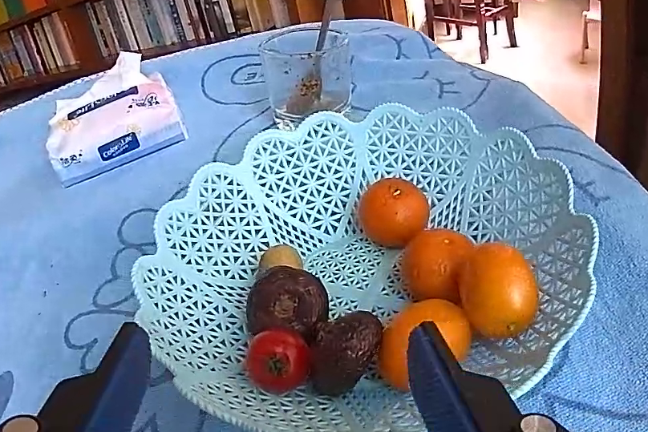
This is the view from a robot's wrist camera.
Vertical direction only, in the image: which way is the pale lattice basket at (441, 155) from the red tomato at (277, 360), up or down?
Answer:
Up.
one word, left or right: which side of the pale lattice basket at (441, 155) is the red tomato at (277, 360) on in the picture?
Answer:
Left.
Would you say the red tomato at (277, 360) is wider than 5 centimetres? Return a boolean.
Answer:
False
